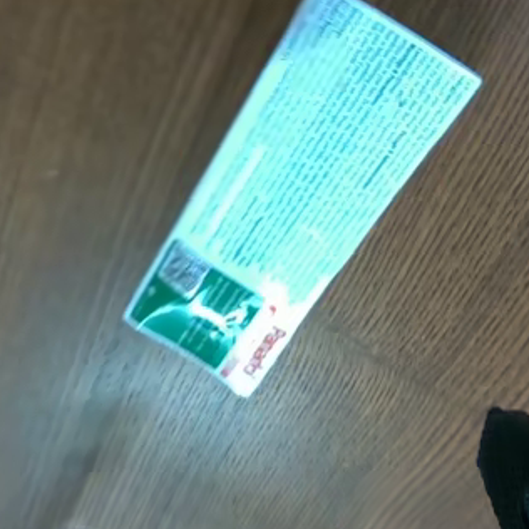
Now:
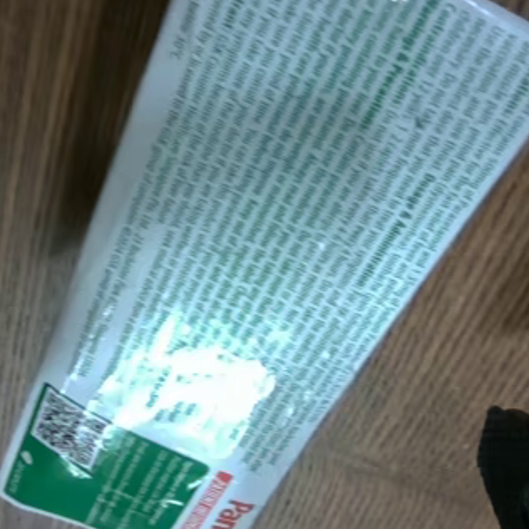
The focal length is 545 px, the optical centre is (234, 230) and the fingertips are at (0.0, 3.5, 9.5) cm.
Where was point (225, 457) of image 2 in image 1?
[274, 294]
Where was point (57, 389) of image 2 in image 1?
[182, 242]
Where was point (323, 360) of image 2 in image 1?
[338, 232]
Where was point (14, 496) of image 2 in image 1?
[136, 319]
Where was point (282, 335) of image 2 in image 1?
[317, 215]
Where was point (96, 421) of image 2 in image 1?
[203, 263]
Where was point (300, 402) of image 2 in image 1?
[322, 259]
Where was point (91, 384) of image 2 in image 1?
[204, 239]
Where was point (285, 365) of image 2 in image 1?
[317, 234]
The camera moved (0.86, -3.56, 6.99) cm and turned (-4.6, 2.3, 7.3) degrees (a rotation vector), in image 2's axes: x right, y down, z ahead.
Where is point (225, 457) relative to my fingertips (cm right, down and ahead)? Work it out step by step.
In image 1: (274, 294)
Lens distortion: small
With the camera's turn undone = (274, 294) rotated by (4.6, -2.3, -7.3) degrees = (257, 246)
Shift in y = 246 − 457 = -211 px
Pixels from centre = 246 − 230 = 16 px
Depth = (focal length × move down − pixels from centre × move ahead) ÷ shift = (545 × (-3.56) − 16 × 6.99) ÷ (-211) = (-1940.2 − 111.84) ÷ (-211) = -2052.04 ÷ (-211) = 9.7 cm
Right of the camera = (x − centre x) × depth ÷ focal length = (225 − 234) × 9.7 ÷ 545 = -0.2 cm
Down from the camera = (y − centre y) × depth ÷ focal length = (457 − 230) × 9.7 ÷ 545 = 4.0 cm
From the fingertips = (right, down, depth) − fingertips = (-0.2, 4.0, 9.7) − (0.0, 3.5, 9.5) = (-0.2, 0.5, 0.2) cm
Between the fingers? yes
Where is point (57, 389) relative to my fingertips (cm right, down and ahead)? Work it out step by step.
In image 1: (182, 242)
Lens distortion: small
With the camera's turn undone = (182, 242) rotated by (4.6, -2.3, -7.3) degrees = (159, 206)
Shift in y = 206 − 389 = -183 px
Pixels from centre = 206 − 230 = -24 px
Depth = (focal length × move down − pixels from centre × move ahead) ÷ shift = (545 × (-3.56) − (-24) × 6.99) ÷ (-183) = (-1940.2 − (-167.76)) ÷ (-183) = -1772.44 ÷ (-183) = 9.7 cm
Right of the camera = (x − centre x) × depth ÷ focal length = (57 − 234) × 9.7 ÷ 545 = -3.2 cm
Down from the camera = (y − centre y) × depth ÷ focal length = (389 − 230) × 9.7 ÷ 545 = 2.8 cm
From the fingertips = (right, down, depth) − fingertips = (-3.2, 2.8, 9.7) − (0.0, 3.5, 9.5) = (-3.2, -0.7, 0.2) cm
Between the fingers? maybe
